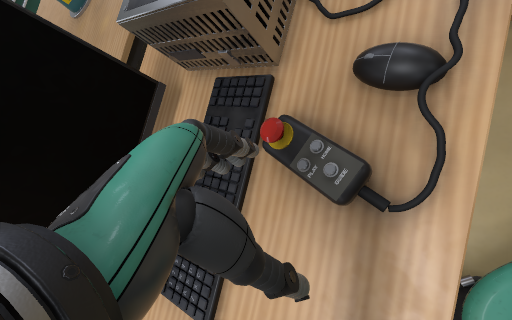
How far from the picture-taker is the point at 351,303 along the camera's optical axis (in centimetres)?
30.2

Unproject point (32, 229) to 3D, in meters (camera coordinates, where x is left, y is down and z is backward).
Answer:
(0.059, 0.018, -0.064)

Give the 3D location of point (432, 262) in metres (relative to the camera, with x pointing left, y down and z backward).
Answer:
(-0.195, 0.113, -0.269)

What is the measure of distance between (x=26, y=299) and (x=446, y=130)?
366mm

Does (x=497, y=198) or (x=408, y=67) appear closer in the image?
(x=408, y=67)

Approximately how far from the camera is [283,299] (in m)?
0.347

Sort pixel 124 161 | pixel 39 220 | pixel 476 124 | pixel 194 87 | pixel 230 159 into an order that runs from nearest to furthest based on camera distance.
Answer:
pixel 124 161
pixel 230 159
pixel 476 124
pixel 39 220
pixel 194 87

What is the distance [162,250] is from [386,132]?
32.3cm

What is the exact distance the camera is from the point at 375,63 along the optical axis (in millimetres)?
317

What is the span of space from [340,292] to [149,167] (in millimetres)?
311

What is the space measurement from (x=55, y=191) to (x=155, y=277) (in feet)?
1.459

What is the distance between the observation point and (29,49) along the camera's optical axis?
0.348m

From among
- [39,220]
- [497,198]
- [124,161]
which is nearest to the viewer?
[124,161]

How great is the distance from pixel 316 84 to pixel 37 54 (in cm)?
42.1

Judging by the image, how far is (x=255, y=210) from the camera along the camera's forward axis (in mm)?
403

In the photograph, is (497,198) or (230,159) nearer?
(230,159)

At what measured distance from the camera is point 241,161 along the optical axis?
0.740ft

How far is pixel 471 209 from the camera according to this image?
0.855 ft

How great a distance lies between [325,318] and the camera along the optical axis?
314 mm

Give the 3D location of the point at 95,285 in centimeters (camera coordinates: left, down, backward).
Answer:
(4.0, 3.1, -6.0)

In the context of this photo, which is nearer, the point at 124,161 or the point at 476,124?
the point at 124,161

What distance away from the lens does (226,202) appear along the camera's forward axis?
107 millimetres
